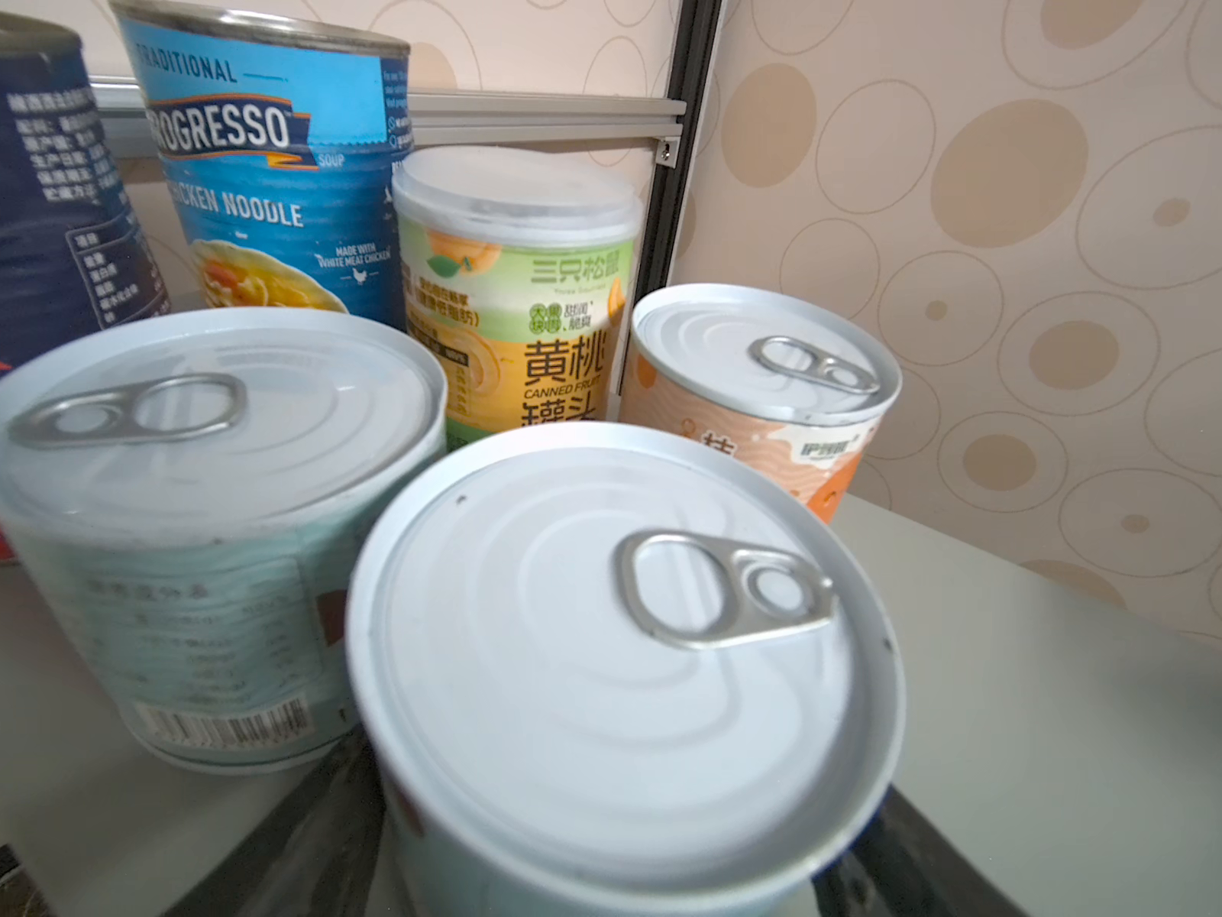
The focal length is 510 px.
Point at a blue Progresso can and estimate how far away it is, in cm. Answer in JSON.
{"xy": [276, 100], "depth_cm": 15.0}
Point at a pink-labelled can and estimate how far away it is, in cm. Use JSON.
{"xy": [754, 374], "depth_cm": 13.2}
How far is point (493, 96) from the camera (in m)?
0.399
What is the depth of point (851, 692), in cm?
6.6
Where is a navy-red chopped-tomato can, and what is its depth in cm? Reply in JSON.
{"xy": [11, 262], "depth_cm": 10.6}
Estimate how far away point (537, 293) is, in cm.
14.2
